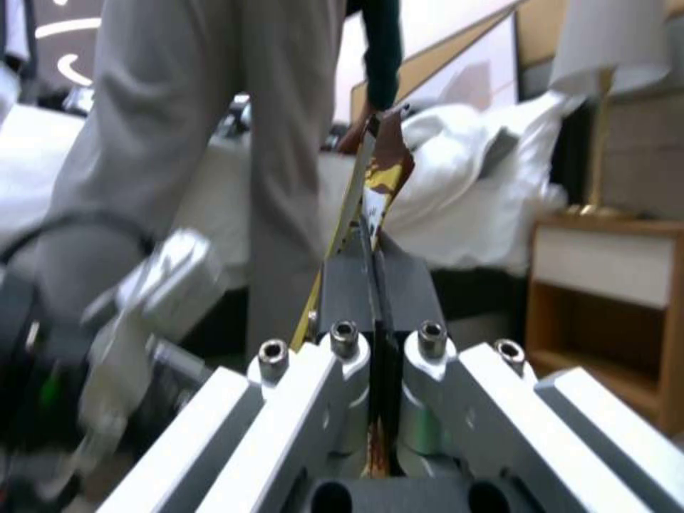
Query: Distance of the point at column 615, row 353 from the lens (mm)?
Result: 1175 mm
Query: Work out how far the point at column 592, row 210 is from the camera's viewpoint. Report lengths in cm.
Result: 106.4 cm
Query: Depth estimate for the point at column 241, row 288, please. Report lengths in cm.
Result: 77.5 cm
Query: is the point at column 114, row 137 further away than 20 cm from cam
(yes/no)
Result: yes
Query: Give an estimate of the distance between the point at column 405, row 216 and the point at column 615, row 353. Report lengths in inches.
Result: 34.5 in
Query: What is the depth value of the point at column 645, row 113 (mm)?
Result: 1115 mm
